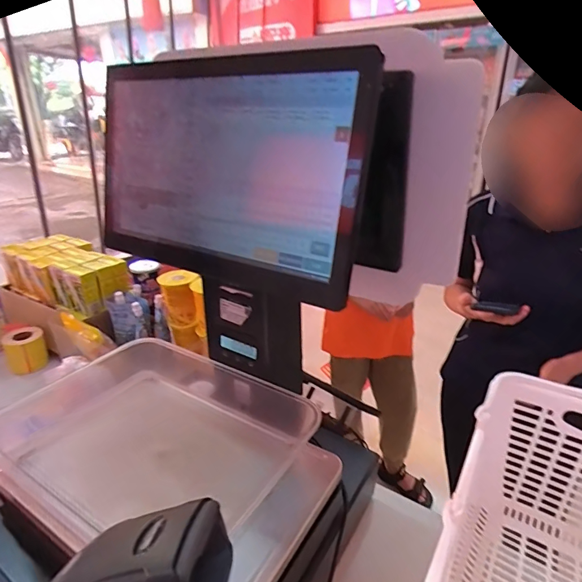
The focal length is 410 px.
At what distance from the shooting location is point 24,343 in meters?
0.905

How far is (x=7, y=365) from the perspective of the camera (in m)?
0.918

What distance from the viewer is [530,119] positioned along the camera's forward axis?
2.476ft

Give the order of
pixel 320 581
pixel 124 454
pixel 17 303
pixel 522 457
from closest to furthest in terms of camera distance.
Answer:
pixel 320 581
pixel 124 454
pixel 522 457
pixel 17 303

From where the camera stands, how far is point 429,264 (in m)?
0.525

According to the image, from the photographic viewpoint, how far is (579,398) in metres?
0.571

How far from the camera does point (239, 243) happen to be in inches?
18.42

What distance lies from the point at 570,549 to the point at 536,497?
0.078 metres

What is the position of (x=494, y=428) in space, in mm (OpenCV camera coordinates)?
(313, 212, 627)

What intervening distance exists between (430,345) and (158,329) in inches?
49.75

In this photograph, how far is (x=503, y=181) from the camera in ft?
2.725

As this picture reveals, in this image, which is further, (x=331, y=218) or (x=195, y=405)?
(x=195, y=405)

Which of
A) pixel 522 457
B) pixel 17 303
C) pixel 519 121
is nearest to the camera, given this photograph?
pixel 522 457

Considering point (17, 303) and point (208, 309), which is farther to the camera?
point (17, 303)

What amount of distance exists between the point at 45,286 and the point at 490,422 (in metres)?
1.036

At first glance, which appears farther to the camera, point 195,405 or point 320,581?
point 195,405

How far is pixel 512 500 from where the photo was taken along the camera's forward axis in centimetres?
63.0

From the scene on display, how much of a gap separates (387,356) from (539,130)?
73.5 cm

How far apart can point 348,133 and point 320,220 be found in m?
0.083

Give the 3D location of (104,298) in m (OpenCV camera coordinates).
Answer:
(-0.451, 0.017, 0.983)

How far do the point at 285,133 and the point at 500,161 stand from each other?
0.591 meters

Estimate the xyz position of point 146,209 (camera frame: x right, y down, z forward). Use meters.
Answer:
(-0.182, -0.102, 0.510)

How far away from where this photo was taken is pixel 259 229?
0.457 meters
